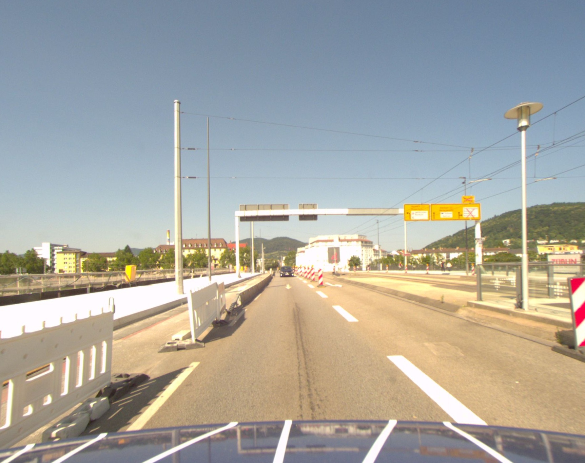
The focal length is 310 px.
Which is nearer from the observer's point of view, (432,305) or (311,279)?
(432,305)

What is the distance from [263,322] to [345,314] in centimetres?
264

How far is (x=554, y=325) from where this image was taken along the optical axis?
18.9 feet

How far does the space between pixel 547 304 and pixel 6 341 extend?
514 inches

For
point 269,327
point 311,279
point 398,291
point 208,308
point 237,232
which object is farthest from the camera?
point 237,232

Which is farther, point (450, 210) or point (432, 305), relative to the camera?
point (450, 210)

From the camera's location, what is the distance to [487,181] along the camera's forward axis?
15829mm

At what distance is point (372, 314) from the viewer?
31.2 feet

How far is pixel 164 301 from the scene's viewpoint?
518 inches

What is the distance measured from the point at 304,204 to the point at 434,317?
2938 cm

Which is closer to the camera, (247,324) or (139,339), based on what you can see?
(139,339)

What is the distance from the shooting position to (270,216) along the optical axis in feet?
121

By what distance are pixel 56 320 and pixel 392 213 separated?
33975mm

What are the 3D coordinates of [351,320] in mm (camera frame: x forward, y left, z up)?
(8513, -1656, -2528)

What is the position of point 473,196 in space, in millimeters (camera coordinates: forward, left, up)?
(37152, -21186, 3914)

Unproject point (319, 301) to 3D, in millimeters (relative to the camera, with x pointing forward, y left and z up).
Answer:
(13103, -1142, -3038)

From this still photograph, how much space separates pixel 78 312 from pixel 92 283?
7444 millimetres

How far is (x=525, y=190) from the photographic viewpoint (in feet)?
22.5

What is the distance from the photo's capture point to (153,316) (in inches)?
411

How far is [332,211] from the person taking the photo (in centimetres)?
3658

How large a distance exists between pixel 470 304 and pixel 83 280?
58.1 feet

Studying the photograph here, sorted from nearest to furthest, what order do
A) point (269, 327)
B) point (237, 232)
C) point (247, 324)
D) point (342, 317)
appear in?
point (269, 327) < point (247, 324) < point (342, 317) < point (237, 232)

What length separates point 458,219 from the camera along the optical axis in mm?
36845
